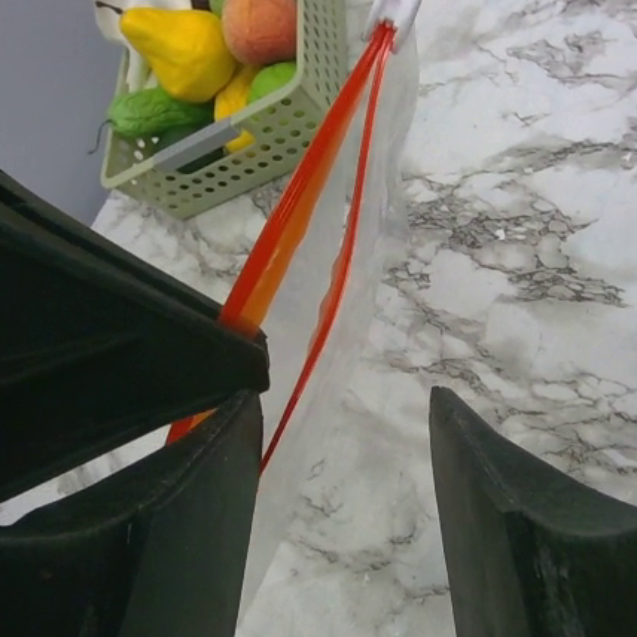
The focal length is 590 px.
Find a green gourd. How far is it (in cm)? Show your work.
Pixel: (143, 113)
Opposite edges: (111, 118), (196, 104)
Size in pixels = √((196 - 111)² + (118 - 104)²) = 86 px
True size ≈ 7.3 cm
Depth = focal length · true size / size in pixels = 590 · 7.3 / 86 = 50.1 cm
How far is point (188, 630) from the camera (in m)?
0.087
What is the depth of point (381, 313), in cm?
39.8
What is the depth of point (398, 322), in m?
0.389
